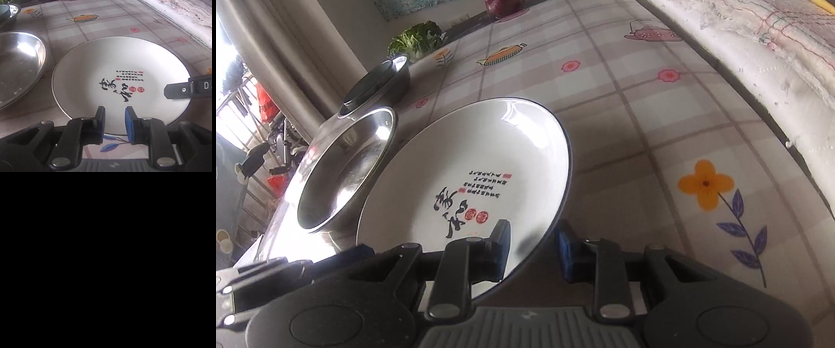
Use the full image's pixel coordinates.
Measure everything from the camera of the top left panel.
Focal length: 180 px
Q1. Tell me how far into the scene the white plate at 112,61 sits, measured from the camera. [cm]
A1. Along the camera's viewing axis, the white plate at 112,61 is 27.6 centimetres out.

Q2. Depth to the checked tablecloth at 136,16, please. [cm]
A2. The distance from the camera to the checked tablecloth at 136,16 comes out to 43.2 centimetres.

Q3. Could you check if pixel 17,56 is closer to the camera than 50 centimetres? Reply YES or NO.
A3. YES

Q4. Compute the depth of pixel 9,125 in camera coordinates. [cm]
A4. By my estimate, pixel 9,125 is 20.1 centimetres from the camera.

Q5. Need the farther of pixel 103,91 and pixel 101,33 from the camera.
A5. Comparing pixel 103,91 with pixel 101,33, the object at greater depth is pixel 101,33.

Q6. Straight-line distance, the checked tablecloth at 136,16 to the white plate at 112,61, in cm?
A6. The Euclidean distance from the checked tablecloth at 136,16 to the white plate at 112,61 measures 22.2 centimetres.

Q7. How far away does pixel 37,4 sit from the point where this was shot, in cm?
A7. Pixel 37,4 has a depth from the camera of 66.2 centimetres.

